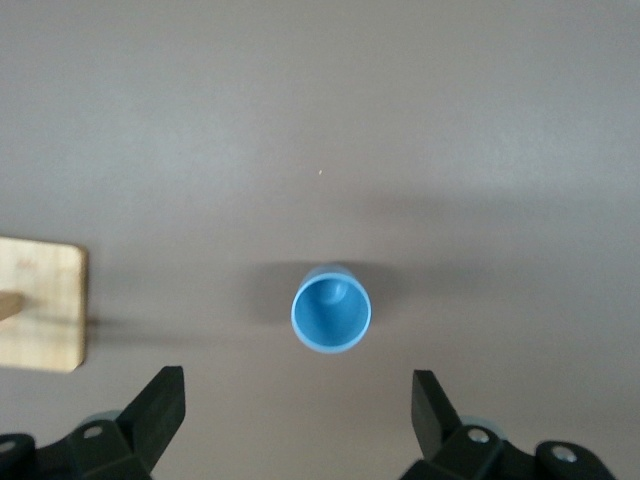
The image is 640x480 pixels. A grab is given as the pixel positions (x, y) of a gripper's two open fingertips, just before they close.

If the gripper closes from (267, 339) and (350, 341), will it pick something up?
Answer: No

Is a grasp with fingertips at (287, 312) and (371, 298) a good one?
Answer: Yes

